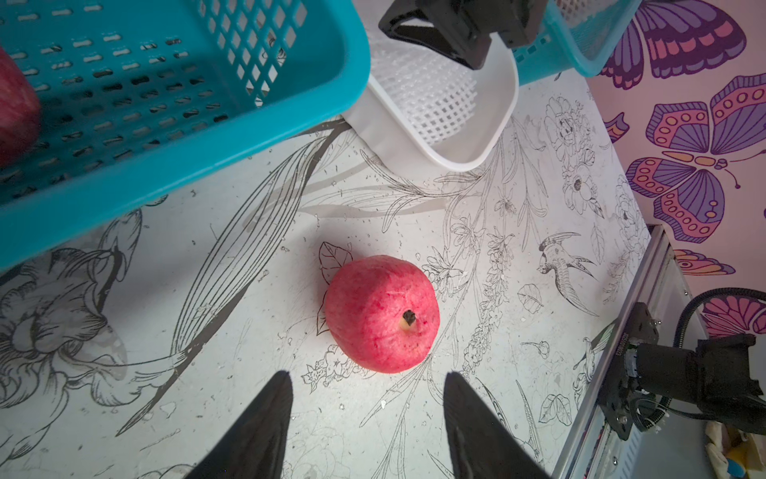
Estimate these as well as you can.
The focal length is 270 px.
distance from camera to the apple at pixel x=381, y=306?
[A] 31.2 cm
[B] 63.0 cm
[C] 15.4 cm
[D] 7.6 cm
[C]
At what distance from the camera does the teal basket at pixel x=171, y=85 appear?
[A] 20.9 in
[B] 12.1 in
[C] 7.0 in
[C]
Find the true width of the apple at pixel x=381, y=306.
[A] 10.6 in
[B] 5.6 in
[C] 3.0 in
[C]
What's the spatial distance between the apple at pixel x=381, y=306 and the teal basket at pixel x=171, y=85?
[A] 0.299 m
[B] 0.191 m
[B]
